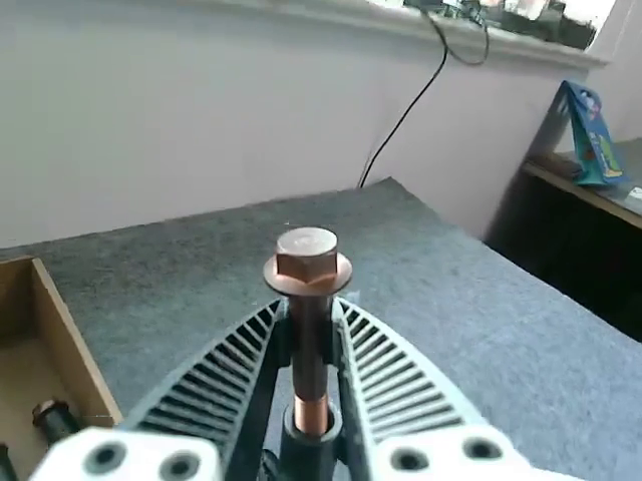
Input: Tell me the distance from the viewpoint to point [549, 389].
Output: 420 millimeters
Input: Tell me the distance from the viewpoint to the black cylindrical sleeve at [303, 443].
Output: 131 millimeters
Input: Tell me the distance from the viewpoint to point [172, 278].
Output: 414 millimeters
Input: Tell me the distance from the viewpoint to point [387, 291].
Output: 490 millimeters
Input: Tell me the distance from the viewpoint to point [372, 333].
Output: 109 millimeters
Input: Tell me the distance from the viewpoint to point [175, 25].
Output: 380 millimeters
